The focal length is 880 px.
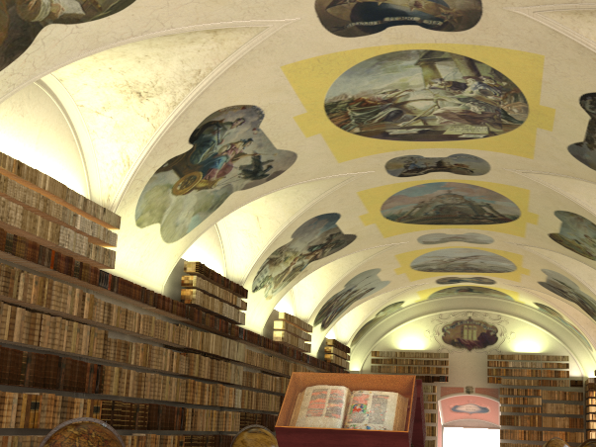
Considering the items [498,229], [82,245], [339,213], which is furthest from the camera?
[498,229]

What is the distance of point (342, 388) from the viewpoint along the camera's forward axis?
28.0 ft

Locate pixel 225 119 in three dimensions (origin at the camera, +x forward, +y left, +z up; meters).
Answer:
(15.58, 1.27, 1.84)

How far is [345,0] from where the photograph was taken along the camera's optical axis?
12.7m

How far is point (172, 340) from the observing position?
1747 centimetres

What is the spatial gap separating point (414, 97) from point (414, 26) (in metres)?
2.94

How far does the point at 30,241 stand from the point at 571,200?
12808 millimetres

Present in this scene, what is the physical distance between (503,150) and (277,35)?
7090mm

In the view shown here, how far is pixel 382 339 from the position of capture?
129 feet

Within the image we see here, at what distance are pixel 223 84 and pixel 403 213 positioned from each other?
11.0 metres

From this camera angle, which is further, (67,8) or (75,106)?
(75,106)

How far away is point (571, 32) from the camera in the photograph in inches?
490

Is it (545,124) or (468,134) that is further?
(468,134)

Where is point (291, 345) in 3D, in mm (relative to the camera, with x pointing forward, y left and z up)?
(27483, 212, -3831)

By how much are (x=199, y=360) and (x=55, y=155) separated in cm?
641

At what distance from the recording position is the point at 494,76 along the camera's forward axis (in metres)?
14.8

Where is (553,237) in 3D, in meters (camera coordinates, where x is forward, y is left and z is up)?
(24.51, -7.20, -0.41)

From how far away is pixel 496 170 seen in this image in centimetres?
2007

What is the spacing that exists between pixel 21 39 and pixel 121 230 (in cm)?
554

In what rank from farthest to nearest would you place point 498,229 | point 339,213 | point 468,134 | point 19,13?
point 498,229 > point 339,213 > point 468,134 > point 19,13

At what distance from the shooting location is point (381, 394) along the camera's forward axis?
8.37m

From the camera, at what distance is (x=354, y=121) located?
1730 cm

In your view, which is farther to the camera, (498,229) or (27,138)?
(498,229)
